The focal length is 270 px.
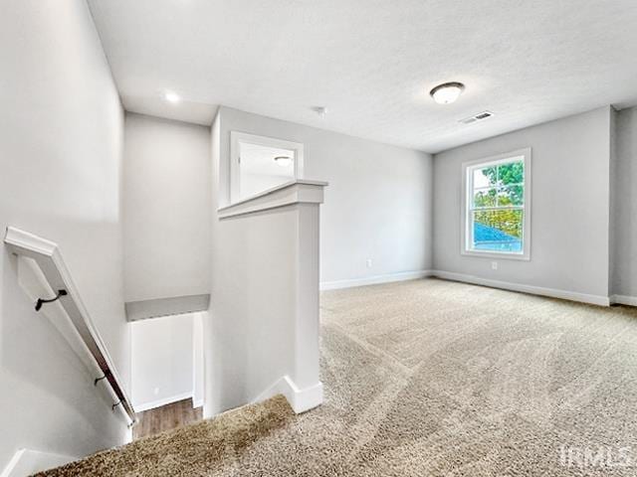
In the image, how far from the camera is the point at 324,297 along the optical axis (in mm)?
3752

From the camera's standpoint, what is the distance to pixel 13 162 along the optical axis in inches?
39.4

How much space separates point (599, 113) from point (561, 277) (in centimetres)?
205

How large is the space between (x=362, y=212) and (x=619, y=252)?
3214 mm

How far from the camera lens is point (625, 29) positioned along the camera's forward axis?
6.68 ft

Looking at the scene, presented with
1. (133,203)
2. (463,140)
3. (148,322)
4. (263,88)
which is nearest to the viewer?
(263,88)

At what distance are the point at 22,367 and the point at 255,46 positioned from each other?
2.48 metres

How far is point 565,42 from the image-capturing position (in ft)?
7.13

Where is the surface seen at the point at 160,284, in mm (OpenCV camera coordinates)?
(-2140, 628, 3721)

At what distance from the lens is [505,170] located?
428 centimetres

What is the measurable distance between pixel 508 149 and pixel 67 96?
5026mm

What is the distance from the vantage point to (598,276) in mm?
3297

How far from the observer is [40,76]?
47.9 inches

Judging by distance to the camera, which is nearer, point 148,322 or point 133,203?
point 133,203

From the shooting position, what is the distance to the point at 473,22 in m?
1.99

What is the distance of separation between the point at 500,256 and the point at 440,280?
3.28 ft

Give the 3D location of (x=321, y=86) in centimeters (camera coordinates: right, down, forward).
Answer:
(4, -161, 291)

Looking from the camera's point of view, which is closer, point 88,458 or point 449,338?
point 88,458

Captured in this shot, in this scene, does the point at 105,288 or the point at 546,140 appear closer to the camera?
the point at 105,288

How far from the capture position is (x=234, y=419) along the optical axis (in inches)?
49.6

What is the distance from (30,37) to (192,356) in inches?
231

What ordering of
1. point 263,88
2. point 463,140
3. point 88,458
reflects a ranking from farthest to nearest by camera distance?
point 463,140, point 263,88, point 88,458

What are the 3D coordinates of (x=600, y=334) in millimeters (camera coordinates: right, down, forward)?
(2427, 826, 2359)
